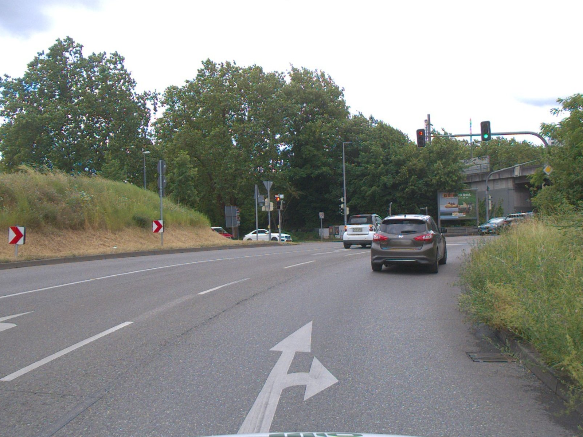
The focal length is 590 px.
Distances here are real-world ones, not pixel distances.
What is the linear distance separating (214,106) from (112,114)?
15.5 meters

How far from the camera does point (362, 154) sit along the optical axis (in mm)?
61738

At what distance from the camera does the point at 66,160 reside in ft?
181

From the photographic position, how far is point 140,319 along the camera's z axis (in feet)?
28.0

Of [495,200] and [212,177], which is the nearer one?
[495,200]

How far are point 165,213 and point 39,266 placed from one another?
14003 mm

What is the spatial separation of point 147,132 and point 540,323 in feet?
189

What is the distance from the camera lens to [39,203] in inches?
888

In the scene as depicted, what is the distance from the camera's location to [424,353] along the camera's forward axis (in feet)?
22.7

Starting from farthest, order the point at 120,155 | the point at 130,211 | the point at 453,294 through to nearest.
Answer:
the point at 120,155, the point at 130,211, the point at 453,294

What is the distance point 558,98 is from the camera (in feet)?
99.9

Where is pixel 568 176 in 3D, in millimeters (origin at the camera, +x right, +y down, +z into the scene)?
(11685, -1679, 24918)

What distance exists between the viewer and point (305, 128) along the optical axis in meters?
65.3

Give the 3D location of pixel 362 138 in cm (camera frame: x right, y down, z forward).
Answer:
(767, -816, 6326)

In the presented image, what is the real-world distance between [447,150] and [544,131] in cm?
2833

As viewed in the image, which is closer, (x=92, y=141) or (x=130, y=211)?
(x=130, y=211)

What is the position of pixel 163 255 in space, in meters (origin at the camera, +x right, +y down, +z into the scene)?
(-5.03, 1.40, 23.14)

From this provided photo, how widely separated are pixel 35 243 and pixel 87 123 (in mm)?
35712

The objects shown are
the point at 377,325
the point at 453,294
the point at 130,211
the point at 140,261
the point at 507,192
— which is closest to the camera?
the point at 377,325

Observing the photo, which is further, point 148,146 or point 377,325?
point 148,146

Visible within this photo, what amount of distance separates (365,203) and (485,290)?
55757mm

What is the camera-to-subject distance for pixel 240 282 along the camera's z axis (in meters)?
13.5

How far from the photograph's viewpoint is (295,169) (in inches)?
2562
